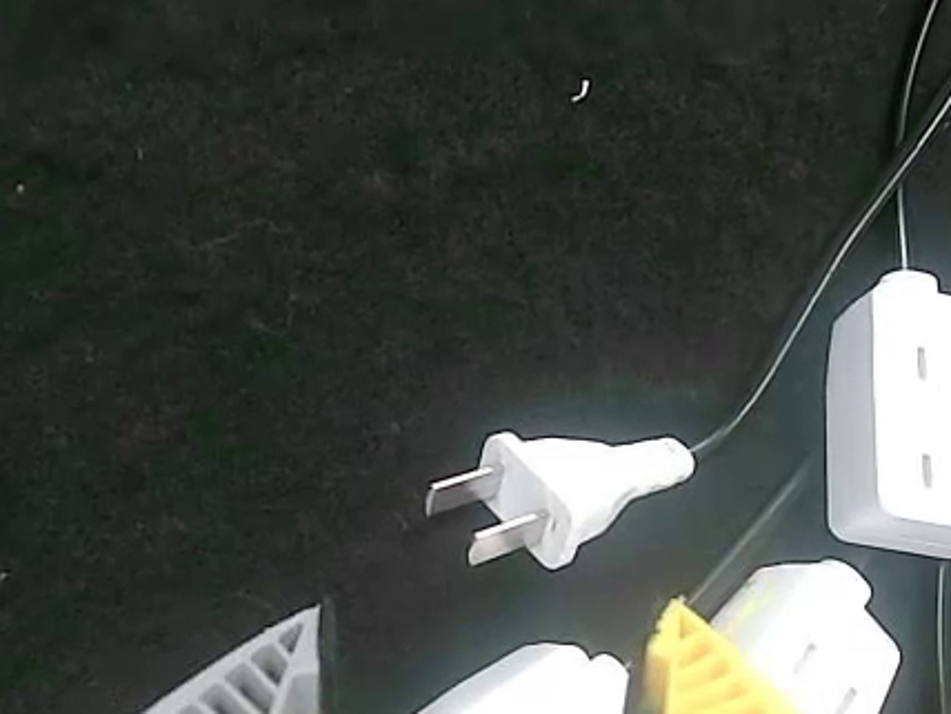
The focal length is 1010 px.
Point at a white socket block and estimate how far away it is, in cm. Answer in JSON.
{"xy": [923, 421], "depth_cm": 17.6}
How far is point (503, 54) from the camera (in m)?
0.179
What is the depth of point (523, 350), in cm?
17.5
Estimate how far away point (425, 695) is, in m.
0.165
